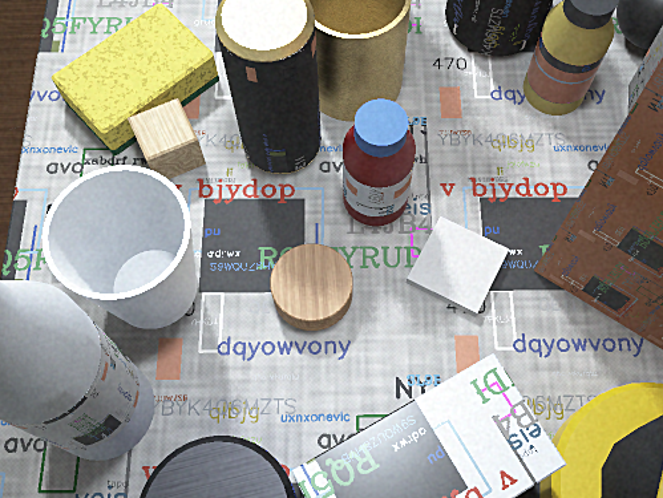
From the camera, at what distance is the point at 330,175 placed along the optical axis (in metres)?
0.542

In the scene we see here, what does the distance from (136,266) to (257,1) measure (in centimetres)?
18.5

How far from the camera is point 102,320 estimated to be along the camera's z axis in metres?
0.505

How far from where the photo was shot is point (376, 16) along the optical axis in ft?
1.801

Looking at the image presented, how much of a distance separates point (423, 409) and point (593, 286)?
14.8cm

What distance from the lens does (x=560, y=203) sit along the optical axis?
20.92 inches

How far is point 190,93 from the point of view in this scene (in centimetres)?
55.7

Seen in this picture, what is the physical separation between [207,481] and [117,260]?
153 millimetres

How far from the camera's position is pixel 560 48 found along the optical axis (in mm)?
496

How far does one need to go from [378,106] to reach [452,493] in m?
0.210

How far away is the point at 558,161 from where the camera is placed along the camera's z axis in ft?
1.783

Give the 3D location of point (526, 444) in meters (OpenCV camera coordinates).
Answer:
(0.096, 0.096, 0.396)

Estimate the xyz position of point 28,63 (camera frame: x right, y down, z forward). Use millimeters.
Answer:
(-521, -320, 1413)

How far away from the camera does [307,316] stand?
0.483m
